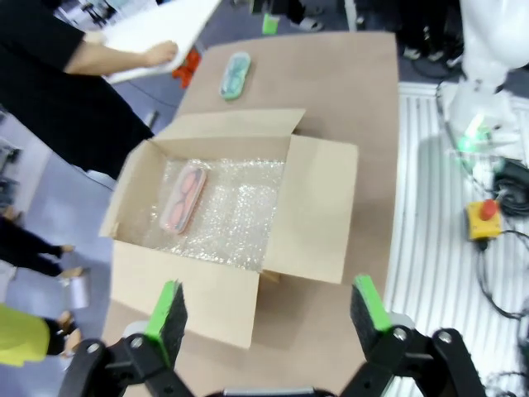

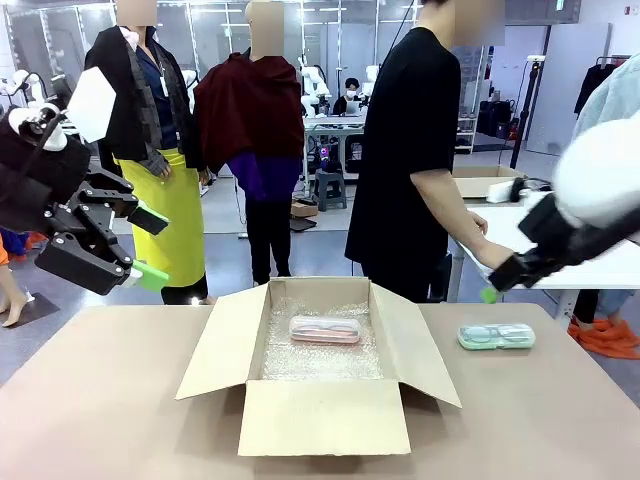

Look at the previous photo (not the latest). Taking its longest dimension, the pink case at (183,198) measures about 160 millimeters.
